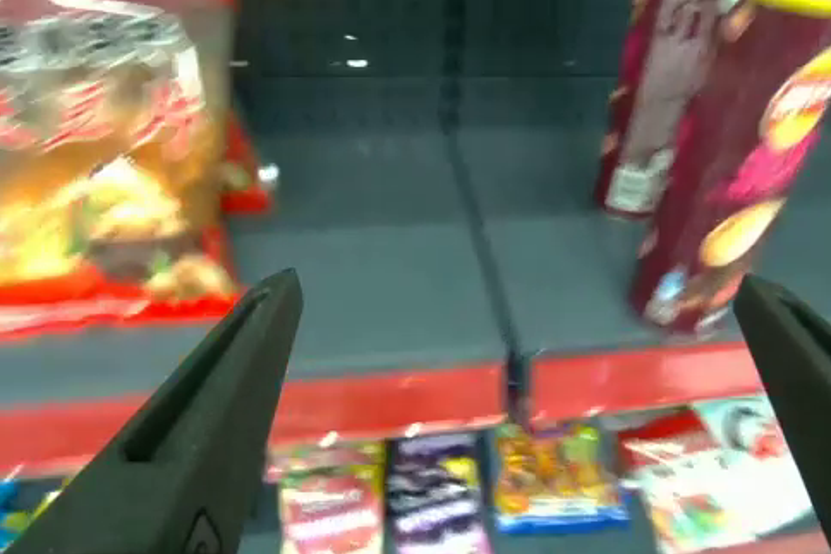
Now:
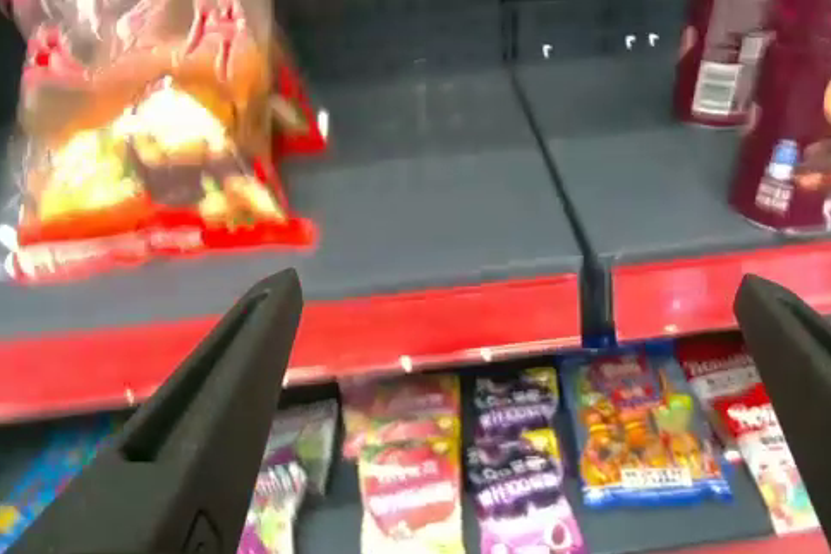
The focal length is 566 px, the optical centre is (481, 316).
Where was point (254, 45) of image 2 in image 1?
[212, 122]
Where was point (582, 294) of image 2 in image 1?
[506, 383]
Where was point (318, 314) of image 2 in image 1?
hidden
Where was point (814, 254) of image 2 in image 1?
[690, 356]
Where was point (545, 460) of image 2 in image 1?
[463, 488]
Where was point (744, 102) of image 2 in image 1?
[651, 202]
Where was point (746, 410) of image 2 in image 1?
[645, 443]
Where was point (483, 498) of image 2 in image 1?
[402, 524]
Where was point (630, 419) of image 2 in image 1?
[543, 450]
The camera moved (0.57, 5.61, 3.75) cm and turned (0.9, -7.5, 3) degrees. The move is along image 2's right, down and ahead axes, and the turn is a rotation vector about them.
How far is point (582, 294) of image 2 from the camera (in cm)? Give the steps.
Match in image 1: (506, 383)
Lens distortion: small
Without the rotation = (506, 383) rotated by (-0.9, 7.5, -3) degrees = (585, 390)
Parallax in y = 390 − 294 = 96 px
Pixels from centre = 390 − 316 = 74 px
Depth = (focal length × move down − pixels from centre × move ahead) / parallax = (566 × 5.61 − 74 × 3.75) / 96 = (3175.26 − 277.5) / 96 = 2897.76 / 96 = 30.2 cm
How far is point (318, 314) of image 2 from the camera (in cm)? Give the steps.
Match in image 1: hidden, so can't triangulate
Estimated depth ≈ 29.3 cm
